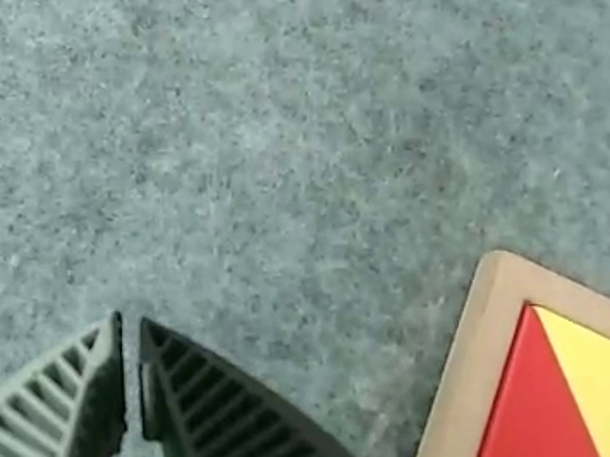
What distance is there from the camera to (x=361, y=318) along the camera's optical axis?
0.645 feet

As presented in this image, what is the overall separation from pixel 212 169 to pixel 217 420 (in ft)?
0.339

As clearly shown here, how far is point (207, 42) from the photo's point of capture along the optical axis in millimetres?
204

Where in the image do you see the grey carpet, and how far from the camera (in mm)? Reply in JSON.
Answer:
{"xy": [7, 35], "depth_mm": 191}

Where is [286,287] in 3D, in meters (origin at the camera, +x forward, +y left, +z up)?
(0.193, 0.005, -0.015)

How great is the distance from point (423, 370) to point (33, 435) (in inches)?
4.82

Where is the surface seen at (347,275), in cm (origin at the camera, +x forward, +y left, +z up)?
(19.8, -1.1, -1.2)

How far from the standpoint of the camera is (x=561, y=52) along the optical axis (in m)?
0.232

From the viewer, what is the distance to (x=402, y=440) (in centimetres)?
19.1

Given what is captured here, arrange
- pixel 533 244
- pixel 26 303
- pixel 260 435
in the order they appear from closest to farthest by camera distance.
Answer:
1. pixel 260 435
2. pixel 26 303
3. pixel 533 244

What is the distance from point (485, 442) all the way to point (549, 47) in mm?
113

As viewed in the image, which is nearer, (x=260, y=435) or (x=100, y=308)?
(x=260, y=435)

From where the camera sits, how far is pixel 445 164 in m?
0.214

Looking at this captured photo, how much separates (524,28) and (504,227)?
0.197 feet

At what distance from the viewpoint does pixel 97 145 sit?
0.621 ft

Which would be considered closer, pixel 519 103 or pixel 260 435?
pixel 260 435

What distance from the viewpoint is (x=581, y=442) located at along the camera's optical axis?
0.641 ft

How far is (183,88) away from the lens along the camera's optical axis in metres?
0.199
